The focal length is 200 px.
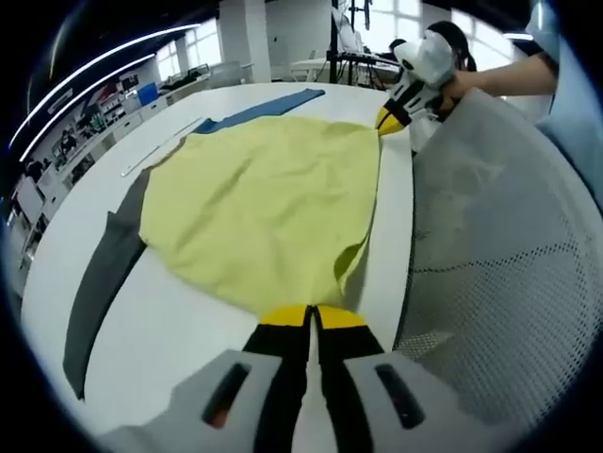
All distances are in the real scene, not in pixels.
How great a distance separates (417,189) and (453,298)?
164mm

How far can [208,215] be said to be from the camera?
20.4cm

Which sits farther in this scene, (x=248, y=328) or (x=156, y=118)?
(x=156, y=118)

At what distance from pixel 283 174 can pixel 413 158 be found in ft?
0.706

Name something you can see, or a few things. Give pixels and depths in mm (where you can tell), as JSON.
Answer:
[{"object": "thin white strip", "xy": [141, 159]}, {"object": "pale yellow garment", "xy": [264, 204], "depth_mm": 219}, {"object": "dark grey strip", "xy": [103, 275]}, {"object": "blue strip", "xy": [268, 106], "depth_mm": 464}]

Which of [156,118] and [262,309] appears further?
[156,118]

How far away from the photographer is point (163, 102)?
1.535 meters

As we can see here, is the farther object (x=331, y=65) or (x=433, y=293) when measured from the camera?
(x=331, y=65)

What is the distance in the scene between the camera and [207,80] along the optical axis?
2.052m

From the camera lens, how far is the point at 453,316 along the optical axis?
0.111m

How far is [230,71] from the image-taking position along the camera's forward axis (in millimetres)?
1989

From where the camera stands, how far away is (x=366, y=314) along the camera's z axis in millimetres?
140

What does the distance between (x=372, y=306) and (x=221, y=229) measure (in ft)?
0.536

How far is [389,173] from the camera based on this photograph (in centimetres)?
25.5

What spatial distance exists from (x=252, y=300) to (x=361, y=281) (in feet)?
0.305

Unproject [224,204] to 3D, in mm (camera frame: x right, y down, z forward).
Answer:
(-102, -20, 219)

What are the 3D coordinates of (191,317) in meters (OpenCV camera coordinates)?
(-0.105, 0.085, 0.137)

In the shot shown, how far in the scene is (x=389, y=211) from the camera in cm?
20.9
